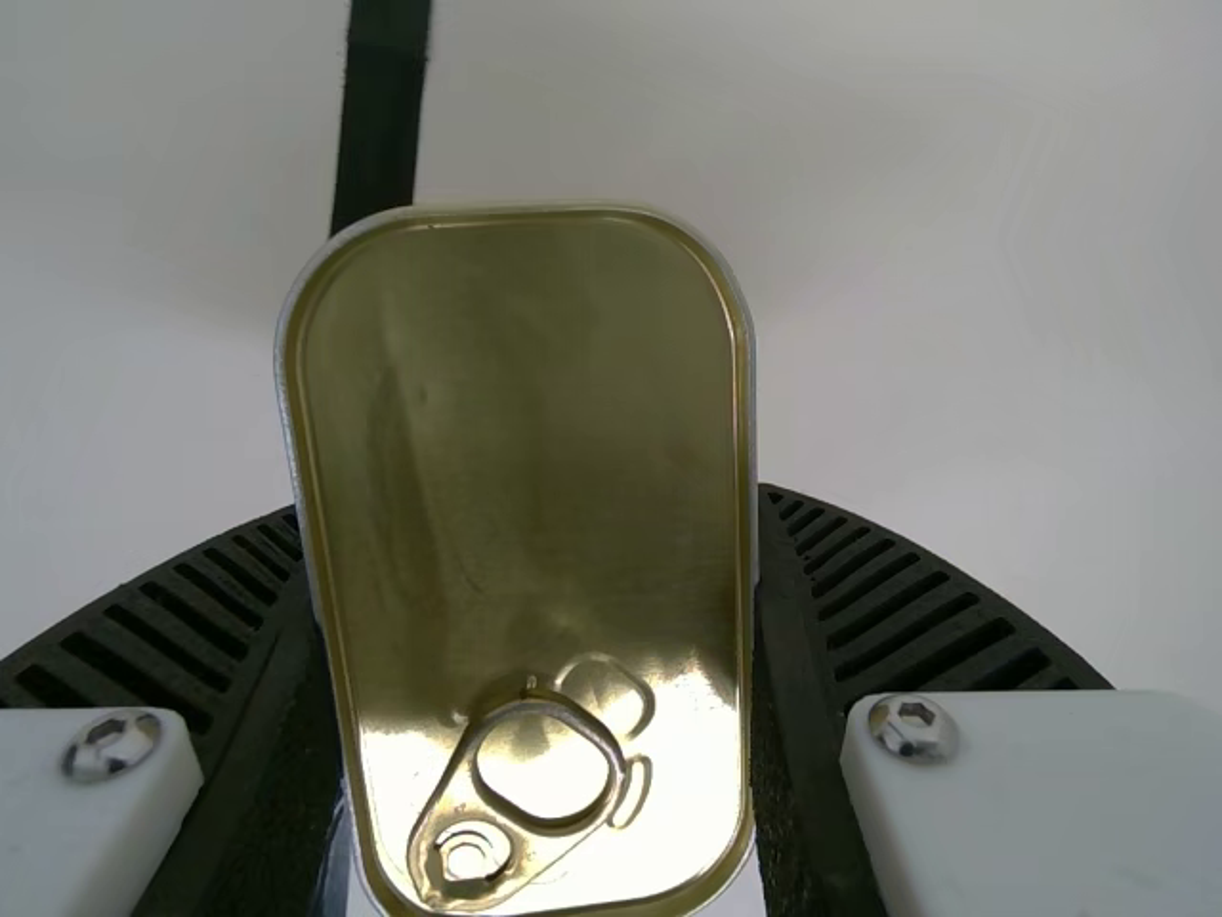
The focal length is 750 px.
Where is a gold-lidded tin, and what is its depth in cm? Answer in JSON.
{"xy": [516, 383], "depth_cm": 8.7}
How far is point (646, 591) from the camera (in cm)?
9.2
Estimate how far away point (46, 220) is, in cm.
17.2
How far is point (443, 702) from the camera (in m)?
0.09
